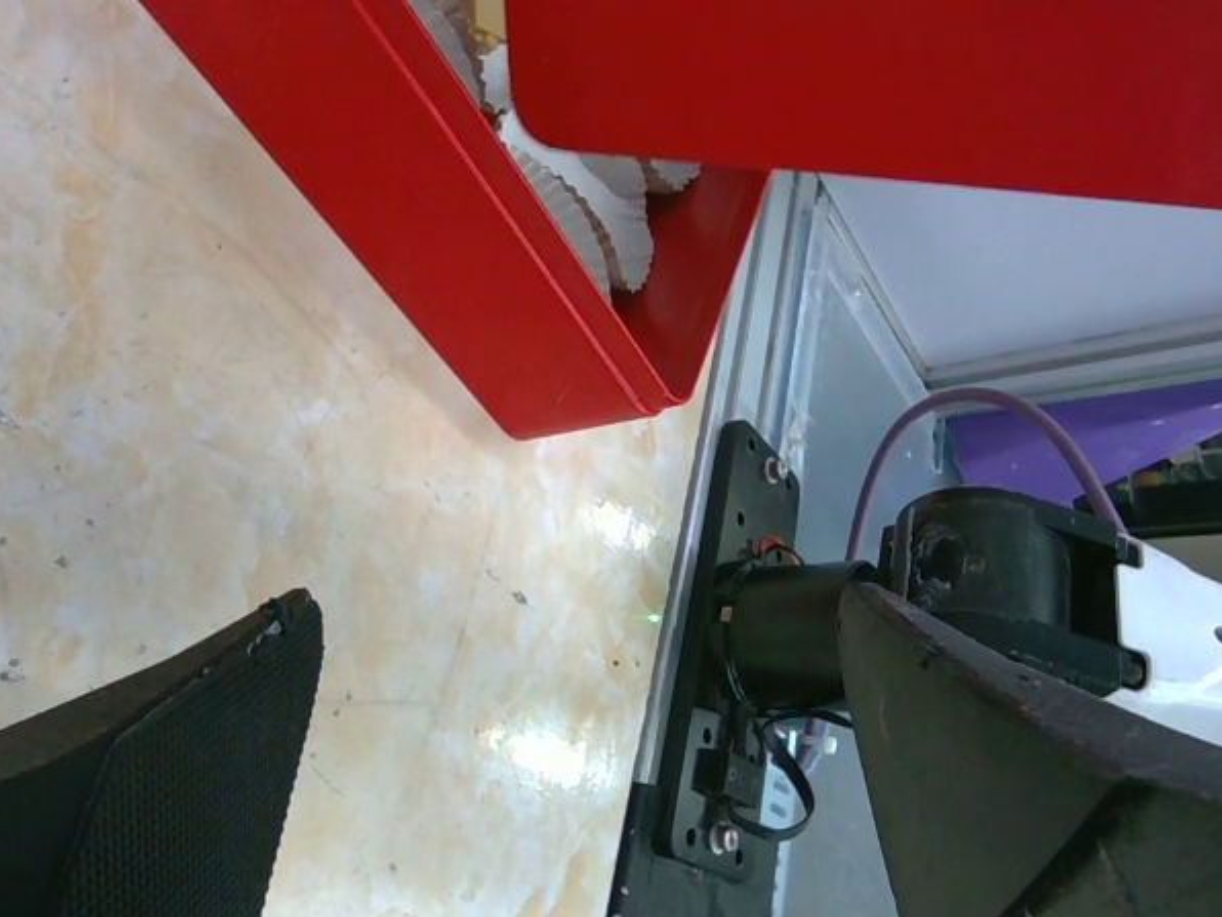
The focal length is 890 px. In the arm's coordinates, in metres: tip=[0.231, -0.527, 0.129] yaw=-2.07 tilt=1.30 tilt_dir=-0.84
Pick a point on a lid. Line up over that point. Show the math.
Lid: at (1220, 103)
Spot straight below the gripper: (234, 645)
Error right in the image ≈ 0.079 m
Error up in the image ≈ 0.100 m
Image right, in the arm's axes = (cos(yaw), sin(yaw)) = (cos(-2.07), sin(-2.07)) = (-0.479, -0.878)
Image up, in the arm's axes = (-sin(yaw), cos(yaw)) = (0.878, -0.479)
Move = error right · image right + error up · image up = 0.079 · (-0.479, -0.878) + 0.100 · (0.878, -0.479) = (0.050, -0.117) m
Target = tip + move = (0.231, -0.527) + (0.050, -0.117) = (0.281, -0.644) m
Distance to move = √(0.050² + (-0.117)²) = 0.127 m
Lined up already (within 0.02 m)? 0.127 ≥ 0.02, so no
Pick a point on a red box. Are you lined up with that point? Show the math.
Red box: at (327, 70)
Spot straight below the gripper: (234, 645)
Error right in the image ≈ -0.018 m (measured parallel to the ground, though from here the point appears right of the landing spot)
Error up in the image ≈ 0.131 m
Image right, in the arm's axes = (cos(yaw), sin(yaw)) = (cos(-2.07), sin(-2.07)) = (-0.479, -0.878)
Image up, in the arm's axes = (-sin(yaw), cos(yaw)) = (0.878, -0.479)
Move = error right · image right + error up · image up = -0.018 · (-0.479, -0.878) + 0.131 · (0.878, -0.479) = (0.124, -0.047) m
Target = tip + move = (0.231, -0.527) + (0.124, -0.047) = (0.355, -0.574) m
Distance to move = √(0.124² + (-0.047)²) = 0.133 m
Lined up (within 0.02 m)? 0.133 ≥ 0.02, so no
